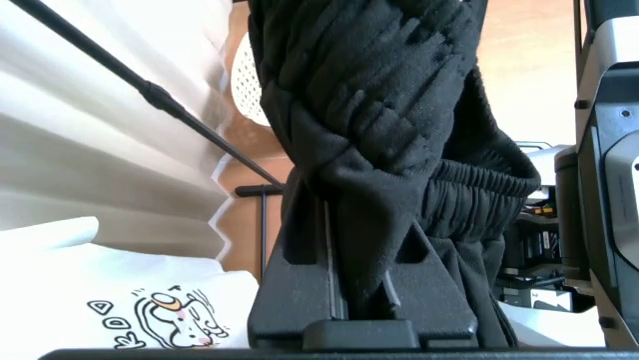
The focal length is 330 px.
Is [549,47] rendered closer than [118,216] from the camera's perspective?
No

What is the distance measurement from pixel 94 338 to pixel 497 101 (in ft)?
4.557

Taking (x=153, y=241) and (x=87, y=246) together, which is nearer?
(x=87, y=246)

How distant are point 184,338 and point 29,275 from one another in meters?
0.228

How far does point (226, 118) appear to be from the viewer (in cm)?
147.2

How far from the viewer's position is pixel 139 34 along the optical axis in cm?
89.9

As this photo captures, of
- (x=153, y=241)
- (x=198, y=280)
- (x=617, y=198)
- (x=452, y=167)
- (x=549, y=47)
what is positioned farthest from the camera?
(x=549, y=47)

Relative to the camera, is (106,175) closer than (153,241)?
Yes

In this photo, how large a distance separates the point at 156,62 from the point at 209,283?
2.230ft

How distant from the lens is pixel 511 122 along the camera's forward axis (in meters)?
1.222

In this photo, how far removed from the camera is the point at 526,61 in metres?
1.267

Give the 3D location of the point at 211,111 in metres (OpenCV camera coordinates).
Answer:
(-0.433, -0.274, 1.329)

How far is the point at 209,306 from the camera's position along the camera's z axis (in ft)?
2.119

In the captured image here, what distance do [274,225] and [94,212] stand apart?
654 millimetres

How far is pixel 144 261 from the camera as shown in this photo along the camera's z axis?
0.674m

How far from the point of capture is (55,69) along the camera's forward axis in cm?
65.9

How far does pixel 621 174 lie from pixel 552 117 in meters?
1.076

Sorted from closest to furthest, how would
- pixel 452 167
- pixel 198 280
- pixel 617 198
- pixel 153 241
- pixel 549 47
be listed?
pixel 452 167
pixel 617 198
pixel 198 280
pixel 153 241
pixel 549 47

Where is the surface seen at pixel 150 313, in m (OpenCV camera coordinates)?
(-0.259, 0.210, 0.500)

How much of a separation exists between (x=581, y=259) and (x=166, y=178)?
96.3cm

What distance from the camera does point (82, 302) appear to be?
0.441 metres

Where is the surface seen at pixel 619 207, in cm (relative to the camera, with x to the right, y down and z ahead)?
(29.1, 2.8, 30.8)

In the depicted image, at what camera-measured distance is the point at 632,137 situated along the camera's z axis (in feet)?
1.062
